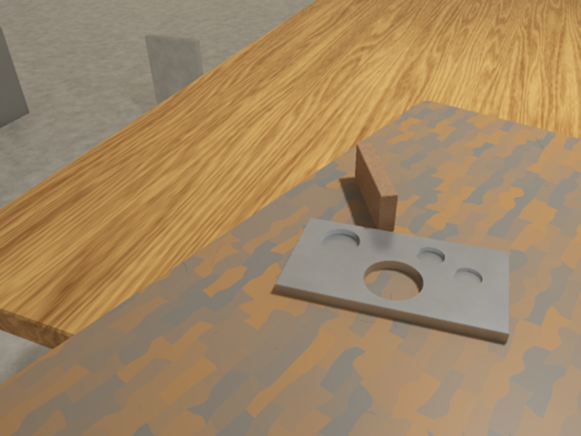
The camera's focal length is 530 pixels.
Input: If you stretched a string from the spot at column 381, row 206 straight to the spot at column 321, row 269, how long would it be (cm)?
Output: 8.6 cm
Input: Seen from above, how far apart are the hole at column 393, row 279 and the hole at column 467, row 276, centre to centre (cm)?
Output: 6.1 cm
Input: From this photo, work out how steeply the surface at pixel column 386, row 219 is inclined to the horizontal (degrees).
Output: 90 degrees
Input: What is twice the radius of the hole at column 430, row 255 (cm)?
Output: 2.4 cm
